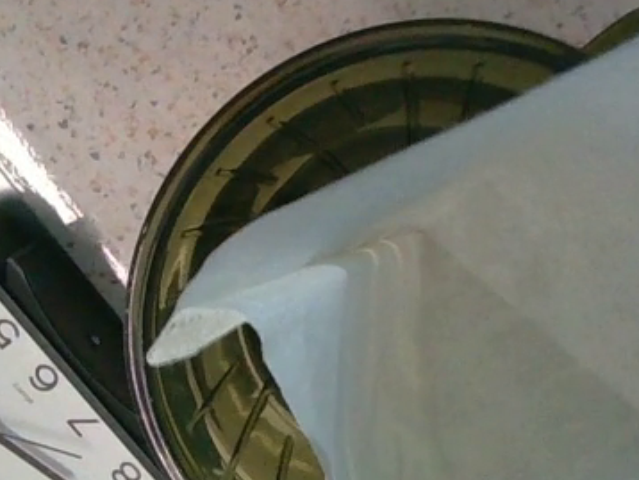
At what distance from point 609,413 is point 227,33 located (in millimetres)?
197

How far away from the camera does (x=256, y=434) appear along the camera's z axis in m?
0.136

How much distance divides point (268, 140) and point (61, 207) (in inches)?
7.23

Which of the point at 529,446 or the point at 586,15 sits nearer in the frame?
the point at 529,446

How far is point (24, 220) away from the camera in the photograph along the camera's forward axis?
277 mm

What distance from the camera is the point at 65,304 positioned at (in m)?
0.261

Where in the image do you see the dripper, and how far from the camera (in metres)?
(222, 188), 0.119 metres

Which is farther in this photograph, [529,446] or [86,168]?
[86,168]

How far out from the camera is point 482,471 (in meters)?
0.133

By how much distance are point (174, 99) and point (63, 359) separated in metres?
0.105

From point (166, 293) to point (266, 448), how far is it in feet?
0.132

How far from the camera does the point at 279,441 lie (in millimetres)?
139

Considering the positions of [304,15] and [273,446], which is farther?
[304,15]

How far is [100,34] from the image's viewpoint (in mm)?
265

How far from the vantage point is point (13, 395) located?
0.853 ft

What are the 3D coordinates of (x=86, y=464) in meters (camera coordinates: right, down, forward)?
(-0.089, 0.086, 0.265)

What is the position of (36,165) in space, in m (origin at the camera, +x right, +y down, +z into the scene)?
(-0.110, -0.029, 0.274)

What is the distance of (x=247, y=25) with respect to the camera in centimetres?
26.6
